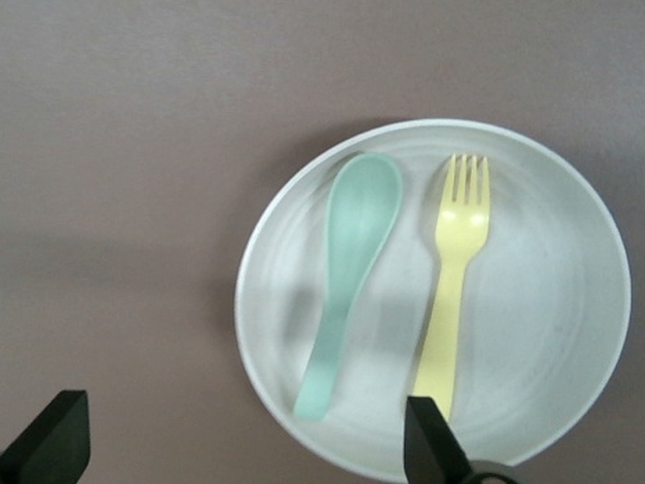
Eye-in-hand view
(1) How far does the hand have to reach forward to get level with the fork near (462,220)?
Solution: Still 11.8 cm.
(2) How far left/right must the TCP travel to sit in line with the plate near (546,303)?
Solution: I'd say 15.6 cm to the right.
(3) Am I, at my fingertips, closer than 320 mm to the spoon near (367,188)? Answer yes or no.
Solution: yes
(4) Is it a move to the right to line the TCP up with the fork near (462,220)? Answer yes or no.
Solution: yes
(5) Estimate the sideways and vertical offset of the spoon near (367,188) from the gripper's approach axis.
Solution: The gripper should go 5.4 cm to the right and 7.0 cm up.
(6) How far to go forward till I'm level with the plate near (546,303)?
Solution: 13.2 cm from the fingertips.
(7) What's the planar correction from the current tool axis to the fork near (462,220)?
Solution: To center the fork near (462,220) on the tool axis, the gripper moves 10.4 cm to the right and 5.3 cm up.
